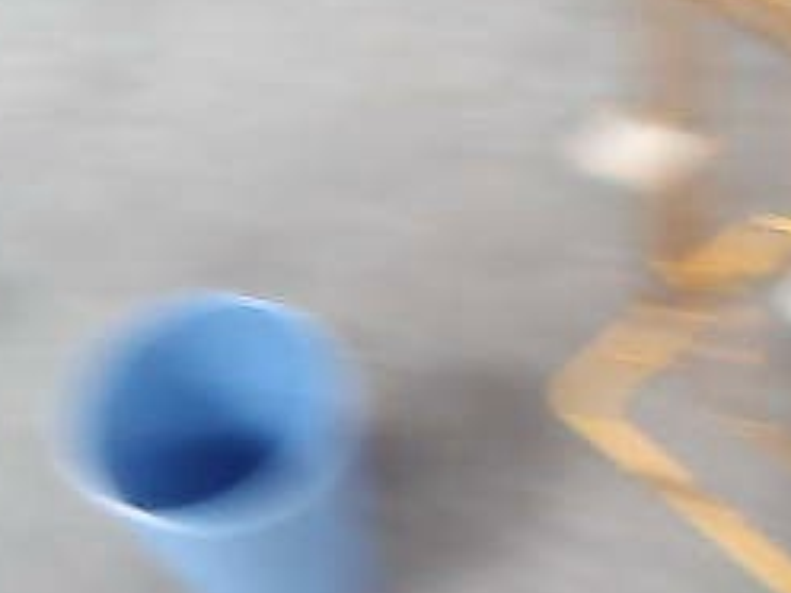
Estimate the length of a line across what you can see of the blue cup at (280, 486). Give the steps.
Real size ≈ 12.3 cm
Edge pixels: (124, 329), (374, 580)
Size in the image = sqrt((374 - 124)^2 + (580 - 329)^2) = 354 px
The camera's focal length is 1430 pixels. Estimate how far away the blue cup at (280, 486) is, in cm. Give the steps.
Depth = focal length * real size / size in the image = 1430 * 12.3 / 354 = 49.7 cm
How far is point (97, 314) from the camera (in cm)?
58.9
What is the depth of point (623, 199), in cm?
58.8
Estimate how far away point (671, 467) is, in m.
0.515
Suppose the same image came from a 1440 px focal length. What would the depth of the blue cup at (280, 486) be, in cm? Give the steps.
Depth = focal length * real size / size in the image = 1440 * 12.3 / 354 = 50.0 cm
